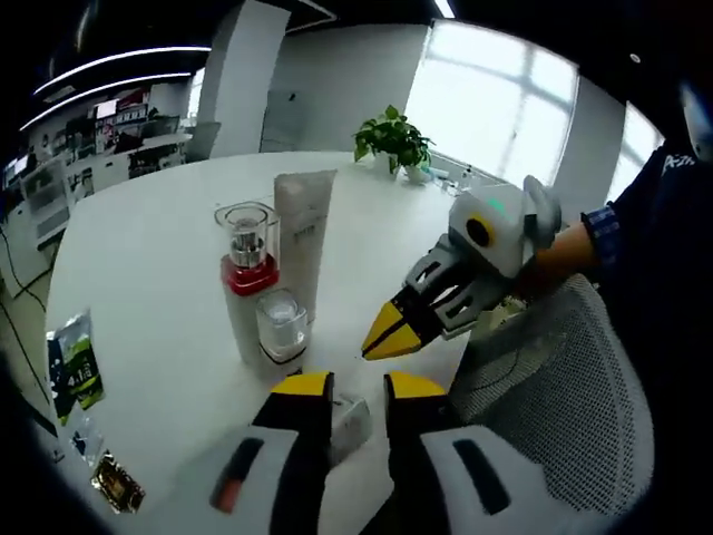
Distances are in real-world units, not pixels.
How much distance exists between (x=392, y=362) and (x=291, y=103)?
145.83 inches

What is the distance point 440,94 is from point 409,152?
1.728 metres

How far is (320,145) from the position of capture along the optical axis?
9.366ft

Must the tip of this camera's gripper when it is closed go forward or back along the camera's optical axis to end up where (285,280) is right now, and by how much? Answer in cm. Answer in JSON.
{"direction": "forward", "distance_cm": 5.6}

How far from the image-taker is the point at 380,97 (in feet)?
7.400

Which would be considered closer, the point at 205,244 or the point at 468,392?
the point at 468,392

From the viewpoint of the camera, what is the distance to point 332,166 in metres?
1.073

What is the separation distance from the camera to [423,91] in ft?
6.630

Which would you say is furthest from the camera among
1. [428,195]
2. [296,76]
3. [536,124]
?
[296,76]

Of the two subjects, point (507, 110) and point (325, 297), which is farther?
point (507, 110)

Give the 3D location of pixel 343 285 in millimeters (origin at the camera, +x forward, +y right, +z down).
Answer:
(359, -26, 28)

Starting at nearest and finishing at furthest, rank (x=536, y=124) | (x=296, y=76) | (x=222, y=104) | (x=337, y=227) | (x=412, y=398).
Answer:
(x=412, y=398)
(x=337, y=227)
(x=536, y=124)
(x=222, y=104)
(x=296, y=76)

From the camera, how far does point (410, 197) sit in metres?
0.900

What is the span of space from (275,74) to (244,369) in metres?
4.199

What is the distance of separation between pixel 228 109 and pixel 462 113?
103.89 inches

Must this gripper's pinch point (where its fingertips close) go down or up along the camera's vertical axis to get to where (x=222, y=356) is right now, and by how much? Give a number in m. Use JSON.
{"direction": "down", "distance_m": 0.045}

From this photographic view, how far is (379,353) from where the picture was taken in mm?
182

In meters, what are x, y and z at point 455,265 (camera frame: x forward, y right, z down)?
(0.199, 0.085, -0.002)

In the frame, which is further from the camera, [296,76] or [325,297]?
[296,76]

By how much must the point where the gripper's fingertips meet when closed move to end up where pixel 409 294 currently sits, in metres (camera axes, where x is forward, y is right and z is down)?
(0.078, 0.045, -0.027)

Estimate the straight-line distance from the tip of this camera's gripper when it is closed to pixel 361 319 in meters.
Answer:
0.187

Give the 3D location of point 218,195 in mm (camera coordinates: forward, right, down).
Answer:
(541, -390, -199)

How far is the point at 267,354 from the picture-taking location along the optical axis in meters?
0.150

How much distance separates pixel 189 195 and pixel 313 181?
585 millimetres

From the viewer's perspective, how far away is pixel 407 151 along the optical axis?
40.79 inches

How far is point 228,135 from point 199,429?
3.038m

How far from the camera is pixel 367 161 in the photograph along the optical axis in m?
1.384
